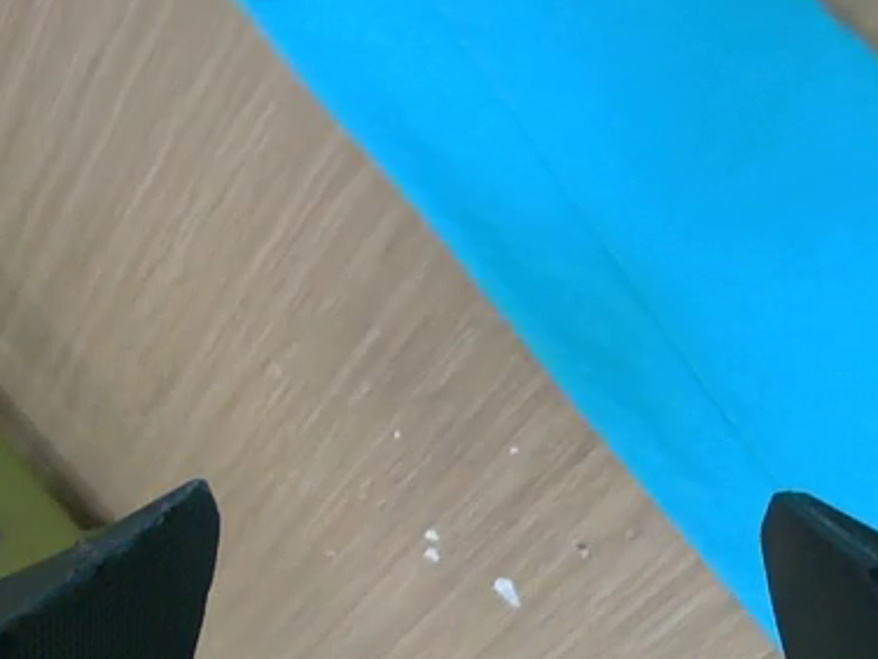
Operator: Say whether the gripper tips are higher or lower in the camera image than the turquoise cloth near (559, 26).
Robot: In the camera image, the gripper tips appear lower than the turquoise cloth near (559, 26).
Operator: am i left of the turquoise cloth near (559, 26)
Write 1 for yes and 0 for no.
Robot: 1
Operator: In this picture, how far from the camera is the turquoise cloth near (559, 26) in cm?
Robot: It's about 34.9 cm away.
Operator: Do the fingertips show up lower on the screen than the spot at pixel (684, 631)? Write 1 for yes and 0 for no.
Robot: 0.
